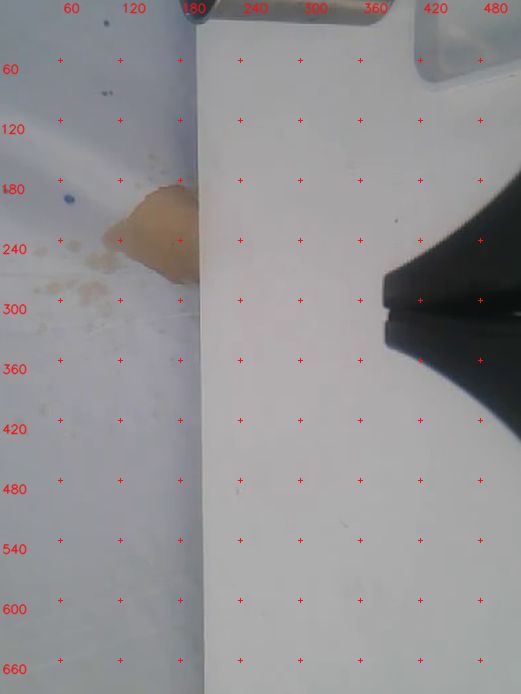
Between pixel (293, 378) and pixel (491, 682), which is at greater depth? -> pixel (293, 378)
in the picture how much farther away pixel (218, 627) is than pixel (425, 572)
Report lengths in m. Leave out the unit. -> 0.319
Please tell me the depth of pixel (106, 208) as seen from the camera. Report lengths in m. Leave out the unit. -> 0.706
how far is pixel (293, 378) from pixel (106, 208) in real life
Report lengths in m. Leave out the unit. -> 0.301
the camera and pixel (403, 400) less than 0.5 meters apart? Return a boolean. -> true
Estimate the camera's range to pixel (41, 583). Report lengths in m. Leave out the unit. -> 0.711
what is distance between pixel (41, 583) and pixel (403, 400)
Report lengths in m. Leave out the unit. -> 0.481
